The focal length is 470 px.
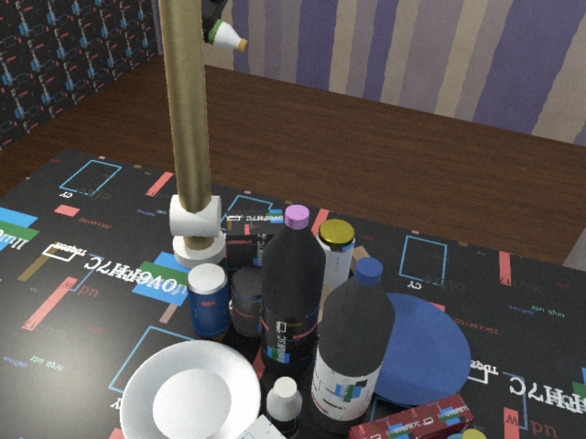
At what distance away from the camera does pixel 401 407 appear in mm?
732

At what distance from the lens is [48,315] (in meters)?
0.828

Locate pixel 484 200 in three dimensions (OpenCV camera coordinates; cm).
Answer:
(107.8, -10.5, 265.0)

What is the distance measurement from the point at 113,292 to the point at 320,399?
444mm

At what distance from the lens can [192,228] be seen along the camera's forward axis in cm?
87.0

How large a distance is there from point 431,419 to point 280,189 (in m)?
2.069

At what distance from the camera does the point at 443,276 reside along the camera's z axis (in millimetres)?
948

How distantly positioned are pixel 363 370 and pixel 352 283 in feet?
0.416

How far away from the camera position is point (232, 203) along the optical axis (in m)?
1.090

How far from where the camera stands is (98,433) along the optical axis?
0.678 metres

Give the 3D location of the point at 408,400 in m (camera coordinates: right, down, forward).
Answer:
(0.177, 0.277, 0.723)

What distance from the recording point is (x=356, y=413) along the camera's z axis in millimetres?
665

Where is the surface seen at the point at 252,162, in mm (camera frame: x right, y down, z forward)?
(-244, -342, 2822)

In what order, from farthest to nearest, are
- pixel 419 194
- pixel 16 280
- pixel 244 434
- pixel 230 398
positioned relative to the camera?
pixel 419 194, pixel 16 280, pixel 230 398, pixel 244 434

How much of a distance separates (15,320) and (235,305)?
0.391m

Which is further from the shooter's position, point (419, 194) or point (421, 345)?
point (419, 194)

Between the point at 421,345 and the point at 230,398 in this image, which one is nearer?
the point at 230,398

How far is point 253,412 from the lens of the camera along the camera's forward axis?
0.697 meters

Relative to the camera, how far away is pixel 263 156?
2.872m

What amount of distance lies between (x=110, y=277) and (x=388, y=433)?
0.581 meters

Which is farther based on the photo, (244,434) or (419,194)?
(419,194)

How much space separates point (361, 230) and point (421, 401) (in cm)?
41.4

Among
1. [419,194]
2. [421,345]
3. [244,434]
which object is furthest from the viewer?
[419,194]
